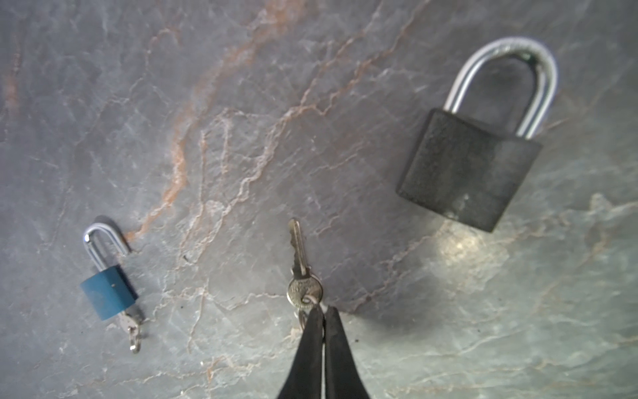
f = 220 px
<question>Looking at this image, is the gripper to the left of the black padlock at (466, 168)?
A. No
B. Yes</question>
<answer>B. Yes</answer>
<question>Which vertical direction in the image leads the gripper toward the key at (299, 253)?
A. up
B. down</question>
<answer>A. up</answer>
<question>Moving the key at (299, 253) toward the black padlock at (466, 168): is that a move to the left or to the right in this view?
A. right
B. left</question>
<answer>A. right</answer>
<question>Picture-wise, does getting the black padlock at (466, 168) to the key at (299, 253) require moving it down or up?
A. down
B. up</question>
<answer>A. down</answer>
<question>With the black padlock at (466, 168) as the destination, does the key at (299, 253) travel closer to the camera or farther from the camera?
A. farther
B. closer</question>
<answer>B. closer</answer>
